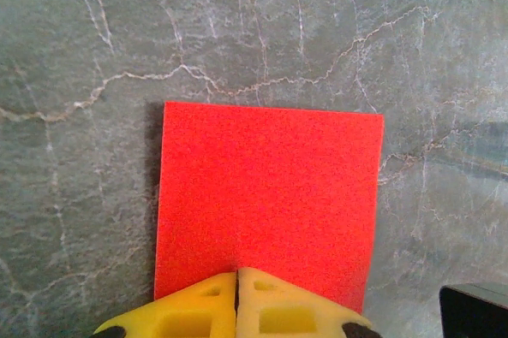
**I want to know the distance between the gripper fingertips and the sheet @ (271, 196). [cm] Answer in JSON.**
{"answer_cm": 3}

